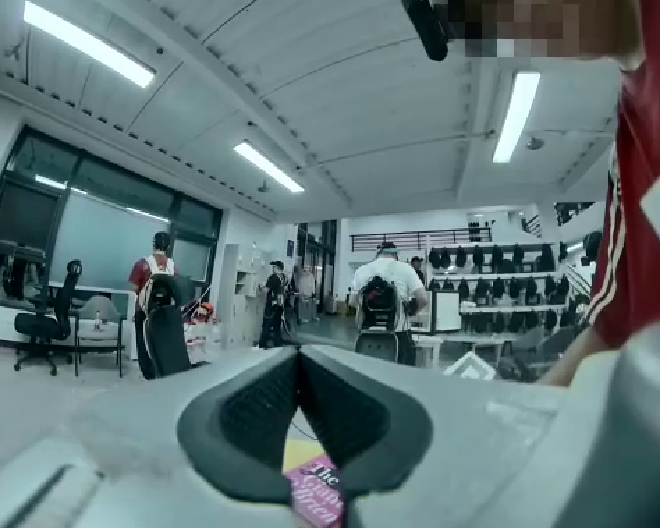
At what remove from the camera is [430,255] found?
272.0 cm

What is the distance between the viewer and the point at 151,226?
2.461 meters

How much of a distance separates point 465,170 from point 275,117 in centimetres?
234.0

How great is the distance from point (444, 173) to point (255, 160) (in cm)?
257.6

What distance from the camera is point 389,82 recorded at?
1392mm

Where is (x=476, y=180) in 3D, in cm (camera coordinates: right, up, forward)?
(230.6, 120.2, 284.7)

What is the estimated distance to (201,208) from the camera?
327.8 cm

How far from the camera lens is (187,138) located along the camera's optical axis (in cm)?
194.8

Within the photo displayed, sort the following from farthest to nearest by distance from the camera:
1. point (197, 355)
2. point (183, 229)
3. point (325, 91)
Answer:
point (183, 229)
point (197, 355)
point (325, 91)

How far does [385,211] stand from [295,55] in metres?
2.805

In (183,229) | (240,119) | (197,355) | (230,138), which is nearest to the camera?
(240,119)

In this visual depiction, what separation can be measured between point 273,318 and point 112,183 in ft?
10.899

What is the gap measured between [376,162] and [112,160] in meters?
3.689

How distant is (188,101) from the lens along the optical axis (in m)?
1.401

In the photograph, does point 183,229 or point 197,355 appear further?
point 183,229

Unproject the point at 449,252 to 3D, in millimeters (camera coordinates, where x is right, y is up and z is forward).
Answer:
(1560, 118, 2655)

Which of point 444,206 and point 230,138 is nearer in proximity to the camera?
point 230,138

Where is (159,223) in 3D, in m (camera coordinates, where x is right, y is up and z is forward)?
(-2.663, 0.588, 2.586)

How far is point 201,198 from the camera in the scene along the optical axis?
3103 millimetres

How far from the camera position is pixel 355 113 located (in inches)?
69.61

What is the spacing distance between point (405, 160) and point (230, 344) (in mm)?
3732

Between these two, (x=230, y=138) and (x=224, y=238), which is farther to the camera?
(x=224, y=238)

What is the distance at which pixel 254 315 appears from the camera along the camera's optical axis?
11.627 feet
